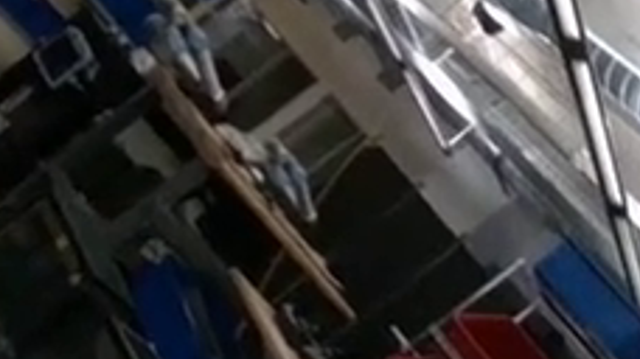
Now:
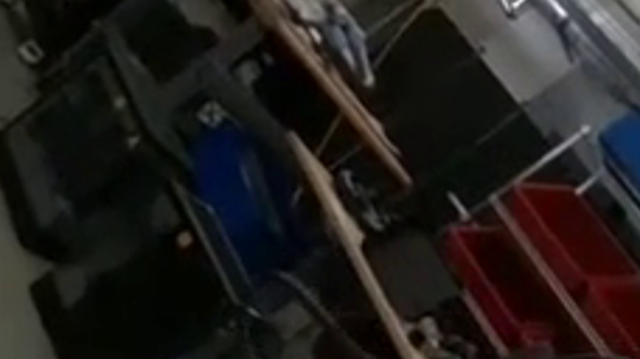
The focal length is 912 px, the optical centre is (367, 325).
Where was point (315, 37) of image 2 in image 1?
[258, 177]
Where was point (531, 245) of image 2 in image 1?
out of view
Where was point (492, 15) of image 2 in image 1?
[430, 152]
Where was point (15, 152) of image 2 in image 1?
out of view
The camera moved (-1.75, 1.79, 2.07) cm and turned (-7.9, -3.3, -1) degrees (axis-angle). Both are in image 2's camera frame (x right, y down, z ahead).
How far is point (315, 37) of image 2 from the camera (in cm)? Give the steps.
Same point in image 1: (258, 177)
Lens distortion: small
Without the rotation = (258, 177) rotated by (7.9, 3.3, 1) degrees = (312, 44)
Disparity in y = 44 - 37 = 7 px, too small to triangulate
Depth ~ 368.4 cm
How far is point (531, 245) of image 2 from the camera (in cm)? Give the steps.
Same point in image 1: out of view, so can't triangulate
Depth ~ 354.9 cm
